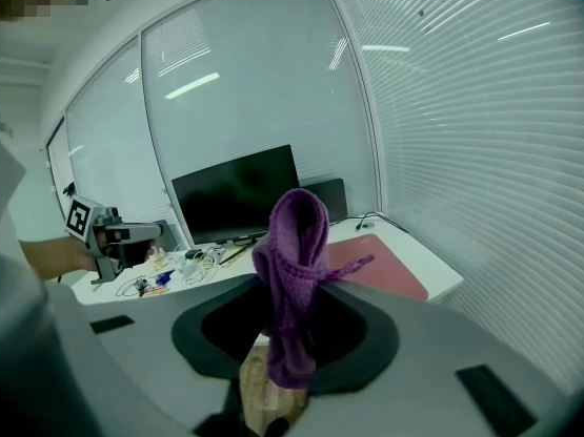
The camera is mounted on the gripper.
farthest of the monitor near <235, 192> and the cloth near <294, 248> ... The monitor.
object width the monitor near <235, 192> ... 34.0 centimeters.
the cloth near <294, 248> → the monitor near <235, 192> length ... 64.6 centimeters.
